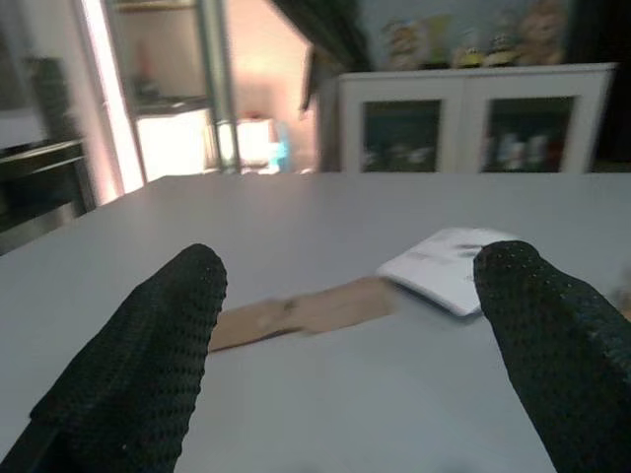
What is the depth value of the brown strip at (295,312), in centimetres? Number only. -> 33.9
